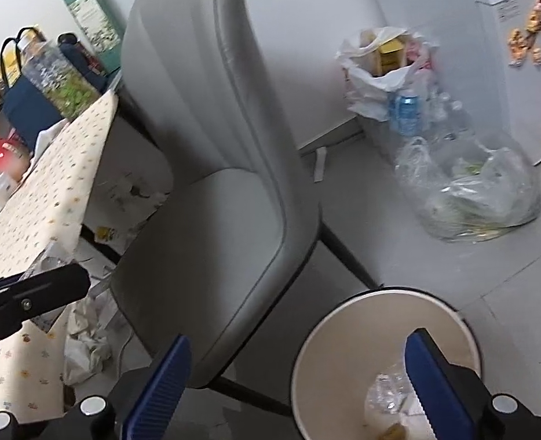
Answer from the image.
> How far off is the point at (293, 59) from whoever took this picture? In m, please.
1.086 m
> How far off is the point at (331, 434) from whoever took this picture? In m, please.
0.427 m
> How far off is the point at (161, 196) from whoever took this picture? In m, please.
1.314 m
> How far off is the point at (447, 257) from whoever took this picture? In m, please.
0.848 m
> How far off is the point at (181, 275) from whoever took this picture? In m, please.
0.648 m
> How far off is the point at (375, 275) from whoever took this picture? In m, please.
0.932 m
